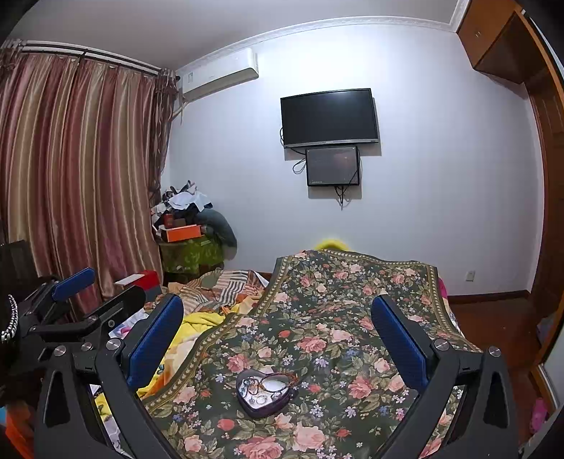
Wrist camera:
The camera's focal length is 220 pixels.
Out of the spot at (275, 107) and the spot at (191, 164), closest to the camera is the spot at (275, 107).
The z-distance from the camera to the spot at (177, 193) is 1.85 meters.
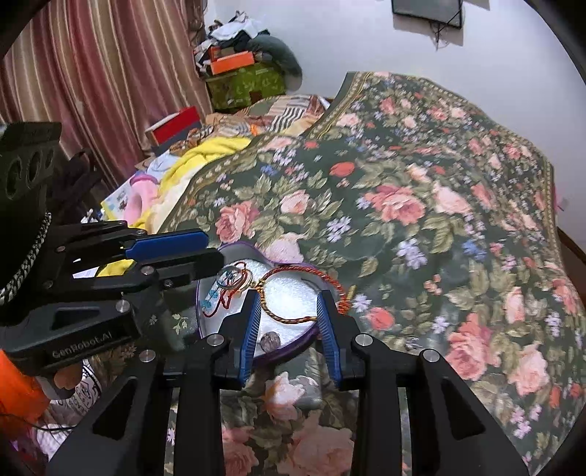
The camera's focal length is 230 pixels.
Out of the heart-shaped dish at (205, 289) and the round greyish bead at (270, 342), closest to the camera is the round greyish bead.
The z-distance from the camera to the spot at (318, 375) is 0.14 meters.
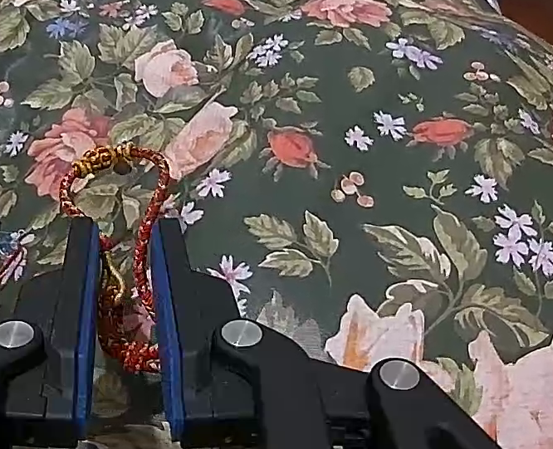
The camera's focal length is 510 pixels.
Out of the spot at (26, 381) and the spot at (160, 87), closest to the camera is the spot at (26, 381).
The z-distance from the camera to the spot at (446, 374) is 0.13 meters.
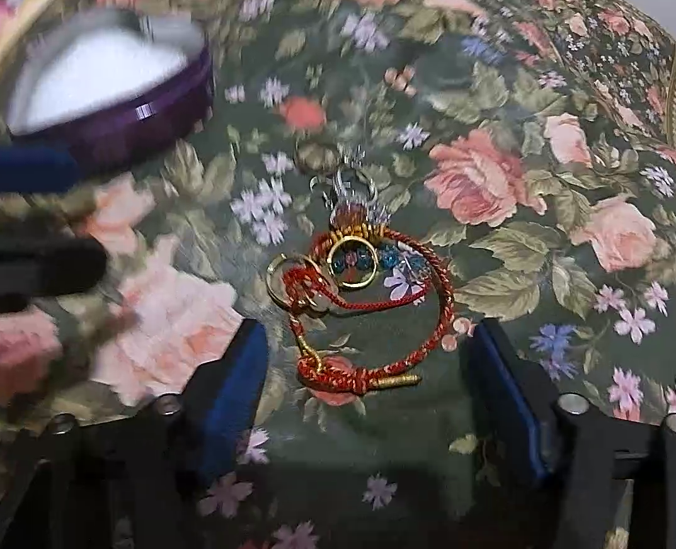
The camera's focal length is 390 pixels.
Out of the spot at (569, 492) and the spot at (399, 337), closest to the camera is the spot at (569, 492).
The z-distance from the camera to the tin at (138, 124) is 0.13 meters.
